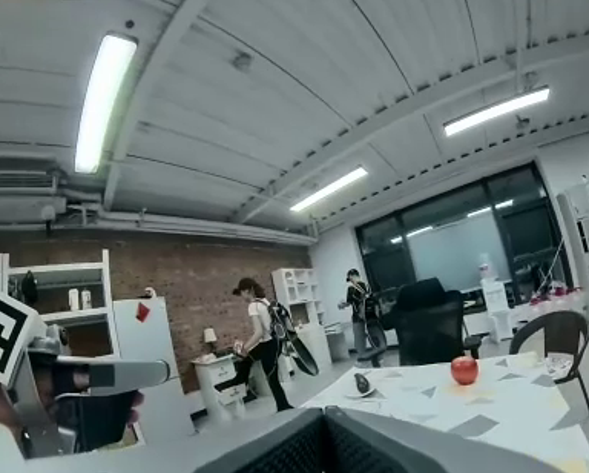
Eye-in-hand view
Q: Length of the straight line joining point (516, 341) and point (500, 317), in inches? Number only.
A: 78
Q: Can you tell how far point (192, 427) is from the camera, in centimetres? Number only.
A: 181
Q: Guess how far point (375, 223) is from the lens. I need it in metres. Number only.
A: 4.68
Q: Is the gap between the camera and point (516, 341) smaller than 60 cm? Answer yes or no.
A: no
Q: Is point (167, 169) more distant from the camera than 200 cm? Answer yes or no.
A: yes
